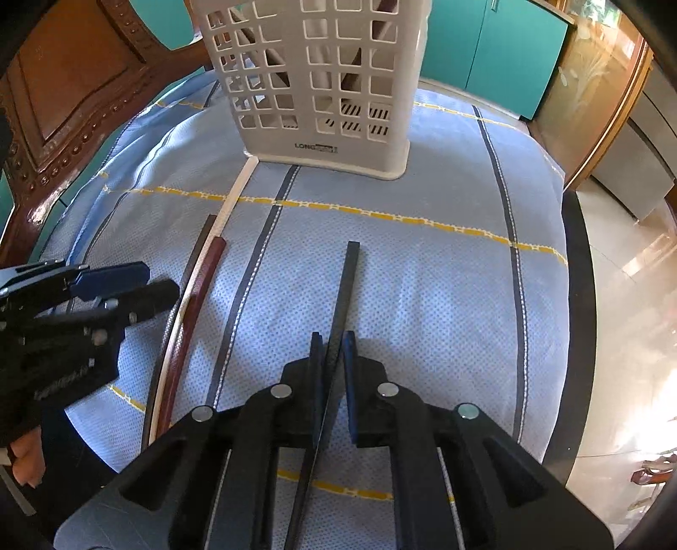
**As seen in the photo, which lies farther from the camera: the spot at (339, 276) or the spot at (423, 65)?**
the spot at (423, 65)

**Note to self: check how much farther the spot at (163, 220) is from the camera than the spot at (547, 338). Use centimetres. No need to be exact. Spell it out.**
five centimetres

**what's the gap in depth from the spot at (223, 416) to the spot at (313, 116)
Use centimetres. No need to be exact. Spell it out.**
eight centimetres

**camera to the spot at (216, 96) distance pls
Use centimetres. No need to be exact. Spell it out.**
twenty-four centimetres

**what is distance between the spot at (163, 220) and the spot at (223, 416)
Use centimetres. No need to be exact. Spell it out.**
seventeen centimetres

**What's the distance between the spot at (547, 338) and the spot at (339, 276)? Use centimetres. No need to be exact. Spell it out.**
fourteen centimetres

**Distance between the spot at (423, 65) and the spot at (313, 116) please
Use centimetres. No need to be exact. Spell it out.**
one hundred forty-two centimetres

